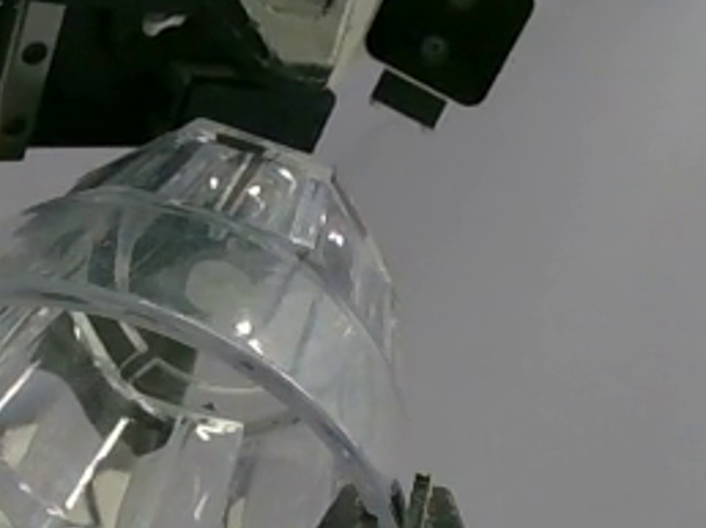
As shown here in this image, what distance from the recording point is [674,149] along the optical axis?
821mm

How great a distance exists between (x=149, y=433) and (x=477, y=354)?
2.148 feet

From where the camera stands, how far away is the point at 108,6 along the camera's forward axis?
0.248 meters

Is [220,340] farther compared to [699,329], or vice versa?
[699,329]

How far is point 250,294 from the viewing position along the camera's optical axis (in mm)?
136

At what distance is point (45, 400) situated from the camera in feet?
0.559

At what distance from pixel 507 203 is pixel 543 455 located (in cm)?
21.8

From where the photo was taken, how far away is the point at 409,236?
90.5 cm

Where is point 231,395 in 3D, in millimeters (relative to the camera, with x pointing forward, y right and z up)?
(180, -20, -22)

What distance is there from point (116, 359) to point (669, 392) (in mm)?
619

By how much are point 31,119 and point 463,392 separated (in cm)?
58.3

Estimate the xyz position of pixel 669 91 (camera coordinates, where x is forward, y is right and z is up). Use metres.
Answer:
(0.847, 0.249, 0.135)

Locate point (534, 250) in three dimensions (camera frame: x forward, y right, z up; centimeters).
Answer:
(84.0, 14.3, 1.0)

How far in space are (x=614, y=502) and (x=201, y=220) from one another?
2.046 ft

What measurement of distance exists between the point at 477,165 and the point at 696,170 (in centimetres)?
18.3

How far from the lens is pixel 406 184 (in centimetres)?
93.2

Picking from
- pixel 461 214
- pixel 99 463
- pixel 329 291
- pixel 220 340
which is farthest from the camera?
pixel 461 214

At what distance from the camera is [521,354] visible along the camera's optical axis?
80.2 cm

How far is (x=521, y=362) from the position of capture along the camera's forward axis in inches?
31.49

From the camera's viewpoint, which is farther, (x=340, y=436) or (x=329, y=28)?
(x=329, y=28)

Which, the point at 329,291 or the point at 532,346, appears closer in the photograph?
the point at 329,291

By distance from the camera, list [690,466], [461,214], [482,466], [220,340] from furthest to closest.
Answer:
[461,214], [482,466], [690,466], [220,340]

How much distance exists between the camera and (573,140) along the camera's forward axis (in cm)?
87.0
